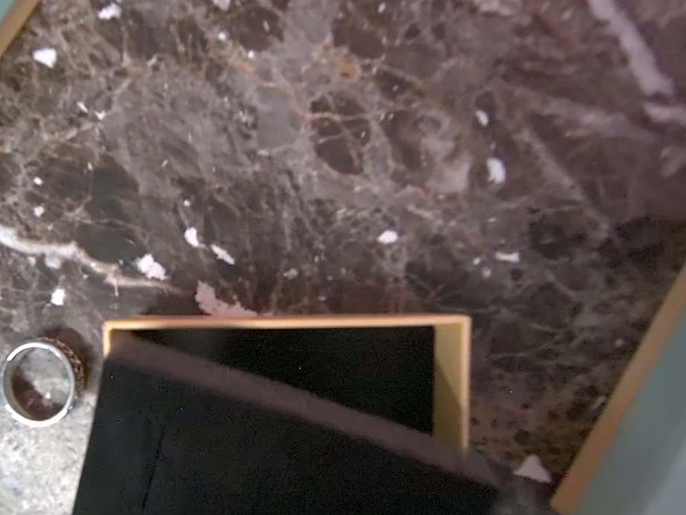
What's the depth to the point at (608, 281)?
14.4 centimetres.
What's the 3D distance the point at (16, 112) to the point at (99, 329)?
6.0 centimetres.
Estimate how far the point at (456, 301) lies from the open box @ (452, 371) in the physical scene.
2.3 centimetres.
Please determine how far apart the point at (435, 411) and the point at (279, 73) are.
8.7 centimetres.
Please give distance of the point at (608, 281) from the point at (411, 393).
5.4 centimetres.
